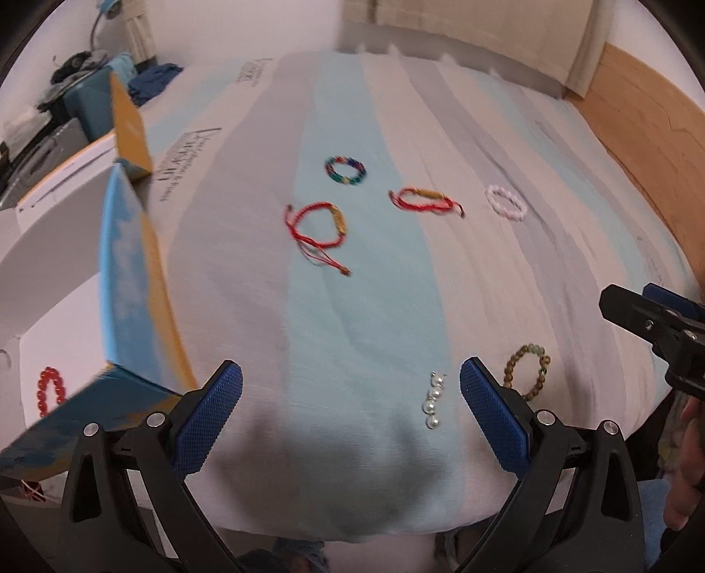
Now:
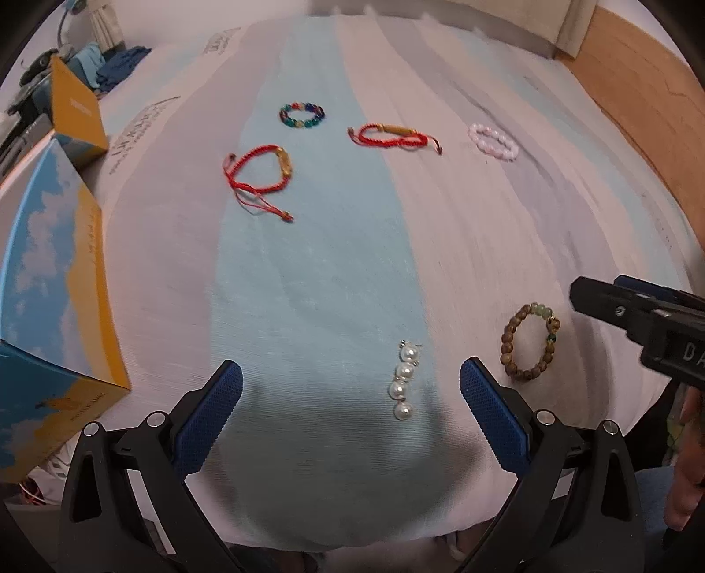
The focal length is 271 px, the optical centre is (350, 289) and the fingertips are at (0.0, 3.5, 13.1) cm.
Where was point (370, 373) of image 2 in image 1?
[409, 394]
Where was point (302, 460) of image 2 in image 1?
[357, 459]
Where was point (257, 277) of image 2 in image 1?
[323, 319]
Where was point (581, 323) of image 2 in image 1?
[569, 360]
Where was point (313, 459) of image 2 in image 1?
[364, 459]
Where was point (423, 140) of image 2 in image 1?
[450, 206]
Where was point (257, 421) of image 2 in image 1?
[322, 430]
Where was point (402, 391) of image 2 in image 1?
[433, 407]
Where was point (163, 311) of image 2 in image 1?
[240, 341]
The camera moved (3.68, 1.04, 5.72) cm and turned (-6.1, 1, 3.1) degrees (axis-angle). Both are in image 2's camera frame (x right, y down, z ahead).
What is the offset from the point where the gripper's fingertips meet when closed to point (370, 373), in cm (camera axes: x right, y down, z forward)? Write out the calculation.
In image 1: (409, 394)
Lens distortion: too large to triangulate
Estimated depth: about 15.9 cm
Right of the camera: about 1.2 cm
Down from the camera: about 5.1 cm
From the fingertips = (right, down, depth) - fingertips = (1.2, 5.1, 15.9) - (0.0, 3.5, 13.1) = (1.2, 1.6, 2.8) cm
Between the fingers? no
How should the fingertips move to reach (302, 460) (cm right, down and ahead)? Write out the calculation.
In image 1: (357, 459)
Lens distortion: too large to triangulate
Estimated depth: about 13.5 cm
Right of the camera: about -2.8 cm
Down from the camera: about 10.0 cm
From the fingertips = (right, down, depth) - fingertips = (-2.8, 10.0, 13.5) - (0.0, 3.5, 13.1) = (-2.8, 6.5, 0.4) cm
Between the fingers? no
